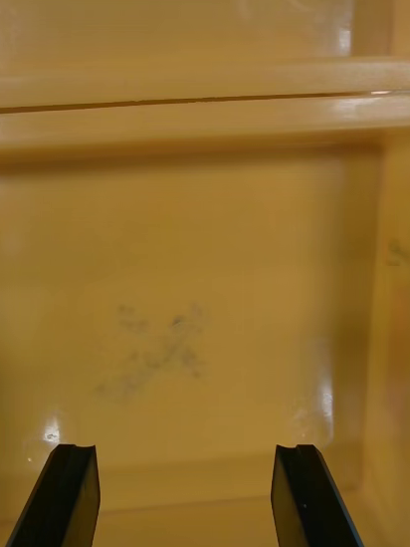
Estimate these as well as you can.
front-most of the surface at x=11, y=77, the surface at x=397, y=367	surface at x=11, y=77
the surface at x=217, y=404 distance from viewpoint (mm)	287
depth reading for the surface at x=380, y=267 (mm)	265
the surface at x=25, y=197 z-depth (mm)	235
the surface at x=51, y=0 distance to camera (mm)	209
